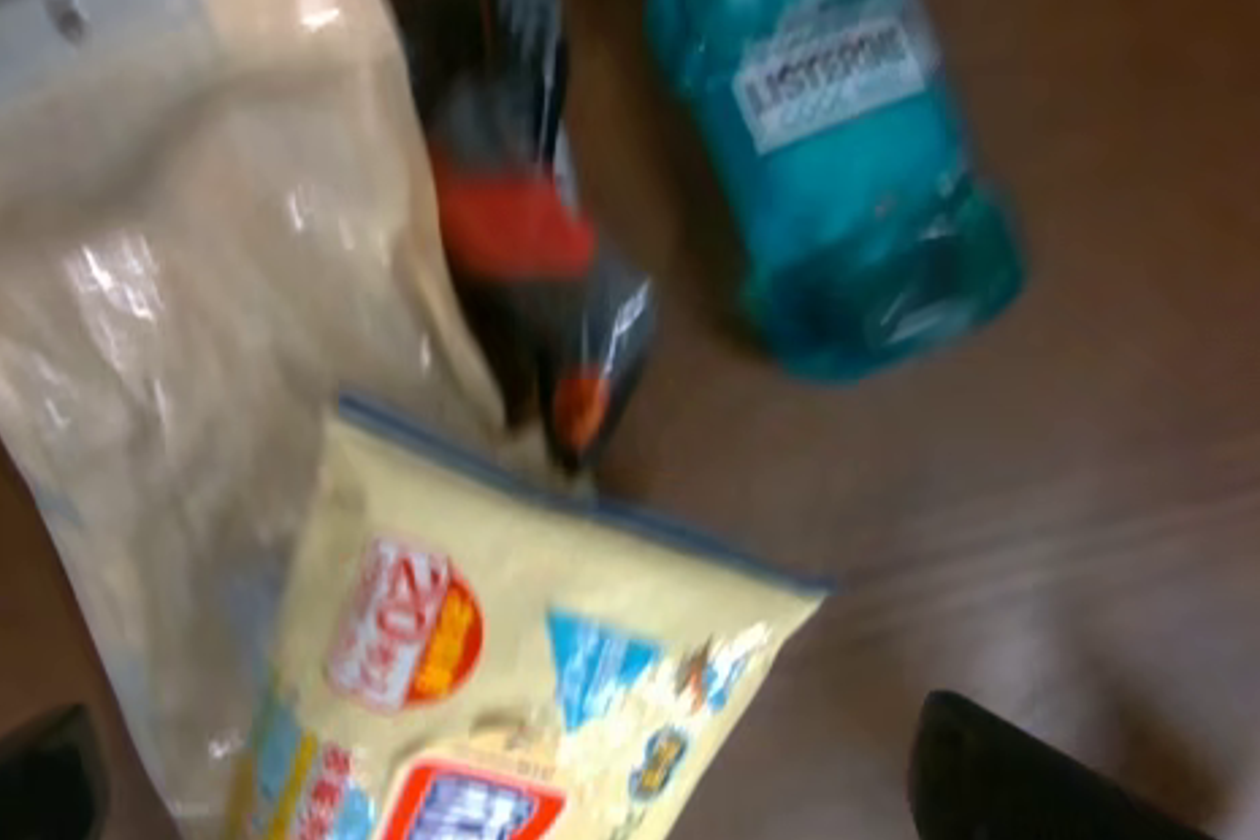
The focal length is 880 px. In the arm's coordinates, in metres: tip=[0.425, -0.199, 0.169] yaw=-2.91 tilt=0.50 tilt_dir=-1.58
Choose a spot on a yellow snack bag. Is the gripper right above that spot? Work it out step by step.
Yellow snack bag: at (527, 638)
Going straight down, the gripper lands at: (449, 593)
Gap right in the picture: about 0.019 m
Gap up in the picture: about -0.011 m
Picture right, in the arm's axes = (cos(yaw), sin(yaw)) = (cos(-2.91), sin(-2.91)) = (-0.973, -0.230)
Picture up, in the arm's axes = (-sin(yaw), cos(yaw)) = (0.230, -0.973)
Move = gap right * picture right + gap up * picture up = 0.019 * (-0.973, -0.230) + (-0.011) * (0.230, -0.973) = (-0.021, 0.006) m
Goal = tip + move = (0.425, -0.199) + (-0.021, 0.006) = (0.404, -0.193) m
Distance to move = sqrt((-0.021)^2 + 0.006^2) = 0.022 m
Lined up (within 0.02 m)? 0.022 >= 0.02, so no
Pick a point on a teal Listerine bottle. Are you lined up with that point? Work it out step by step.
Teal Listerine bottle: at (792, 39)
Going straight down, the gripper lands at: (449, 593)
Gap right in the picture: about 0.091 m
Gap up in the picture: about 0.144 m
Picture right, in the arm's axes = (cos(yaw), sin(yaw)) = (cos(-2.91), sin(-2.91)) = (-0.973, -0.230)
Picture up, in the arm's axes = (-sin(yaw), cos(yaw)) = (0.230, -0.973)
Move = gap right * picture right + gap up * picture up = 0.091 * (-0.973, -0.230) + 0.144 * (0.230, -0.973) = (-0.055, -0.161) m
Goal = tip + move = (0.425, -0.199) + (-0.055, -0.161) = (0.370, -0.360) m
Distance to move = sqrt((-0.055)^2 + (-0.161)^2) = 0.170 m
Lined up (within 0.02 m)? 0.170 >= 0.02, so no
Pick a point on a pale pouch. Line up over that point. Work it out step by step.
Pale pouch: at (93, 158)
Going straight down, the gripper lands at: (449, 593)
Gap right in the picture: about -0.087 m
Gap up in the picture: about 0.105 m
Picture right, in the arm's axes = (cos(yaw), sin(yaw)) = (cos(-2.91), sin(-2.91)) = (-0.973, -0.230)
Picture up, in the arm's axes = (-sin(yaw), cos(yaw)) = (0.230, -0.973)
Move = gap right * picture right + gap up * picture up = -0.087 * (-0.973, -0.230) + 0.105 * (0.230, -0.973) = (0.109, -0.082) m
Goal = tip + move = (0.425, -0.199) + (0.109, -0.082) = (0.534, -0.281) m
Distance to move = sqrt(0.109^2 + (-0.082)^2) = 0.136 m
Lined up already (within 0.02 m)? 0.136 >= 0.02, so no
